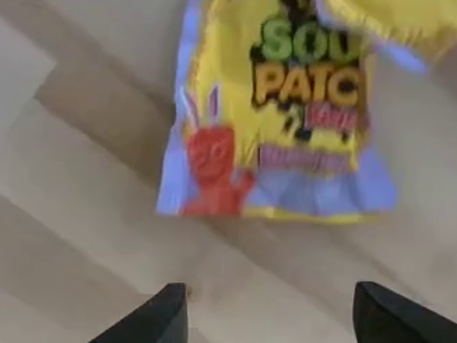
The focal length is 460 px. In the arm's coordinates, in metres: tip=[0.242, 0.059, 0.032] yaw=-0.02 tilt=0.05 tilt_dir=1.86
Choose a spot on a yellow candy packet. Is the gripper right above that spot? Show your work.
Yellow candy packet: pixel (415, 16)
Where the gripper would land: (275, 242)
Gap right in the picture ≈ 0.033 m
Gap up in the picture ≈ 0.067 m
Picture right, in the arm's axes = (cos(yaw), sin(yaw)) = (cos(-0.02), sin(-0.02)) = (1.000, -0.020)
Picture up, in the arm's axes = (-sin(yaw), cos(yaw)) = (0.020, 1.000)
Move = gap right × picture right + gap up × picture up = 0.033 × (1.000, -0.020) + 0.067 × (0.020, 1.000) = (0.034, 0.066) m
New position = tip + move = (0.242, 0.059) + (0.034, 0.066) = (0.276, 0.125) m
Length of the move = √(0.034² + 0.066²) = 0.074 m
Lined up (within 0.02 m)? 0.074 ≥ 0.02, so no
